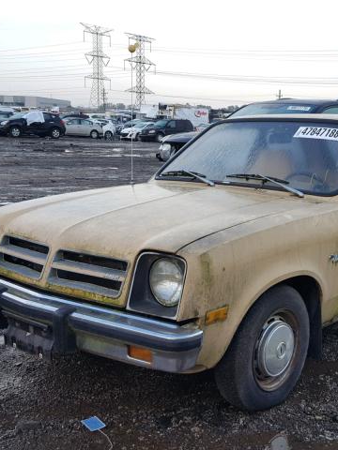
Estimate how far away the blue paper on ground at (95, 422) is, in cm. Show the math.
Edge pixels: (81, 421), (106, 426)
Physical size: about 13.8 cm
Apparent size = sqrt((106 - 81)^2 + (426 - 421)^2) = 25 px
Focal length: about 560 px
Distance from the camera = focal length * physical size / apparent size = 560 * 13.8 / 25 = 309.1 cm
